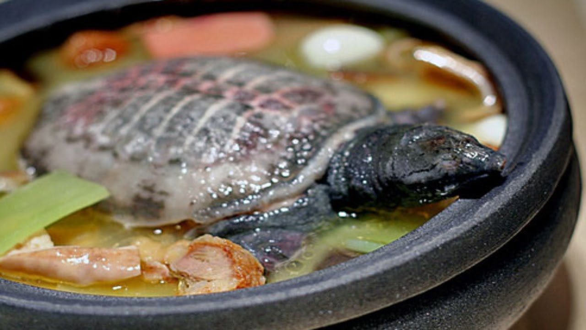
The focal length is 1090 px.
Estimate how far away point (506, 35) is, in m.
0.465
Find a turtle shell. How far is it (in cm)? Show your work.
Position in the image: (199, 136)
Edge pixels: (26, 148), (384, 118)
Span in the image = √((384 − 26)² + (148 − 118)²) = 359 px
True span ≈ 14.5 cm
Depth = focal length × true span / span in the image = 1090 × 14.5 / 359 = 44.0 cm
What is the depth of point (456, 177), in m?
0.381
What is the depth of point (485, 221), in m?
0.358
